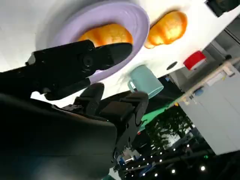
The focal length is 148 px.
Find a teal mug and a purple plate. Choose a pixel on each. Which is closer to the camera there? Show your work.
Teal mug: at (146, 83), depth ~ 45.2 cm
Purple plate: at (133, 18), depth ~ 25.5 cm
Compare the depths: 25.5 < 45.2
Answer: purple plate
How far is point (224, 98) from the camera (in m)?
2.08
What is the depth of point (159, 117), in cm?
420.7
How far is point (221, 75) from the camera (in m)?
1.92
